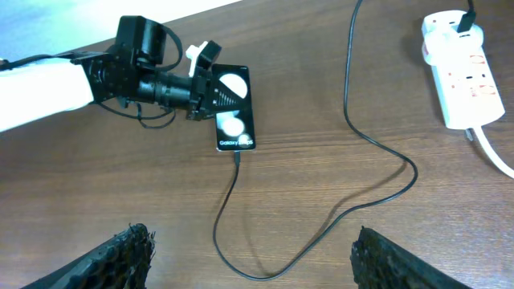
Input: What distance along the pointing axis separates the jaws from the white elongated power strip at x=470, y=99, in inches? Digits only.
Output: 11.7
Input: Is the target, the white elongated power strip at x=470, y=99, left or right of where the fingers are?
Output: right
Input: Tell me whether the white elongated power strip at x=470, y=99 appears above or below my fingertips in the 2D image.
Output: above
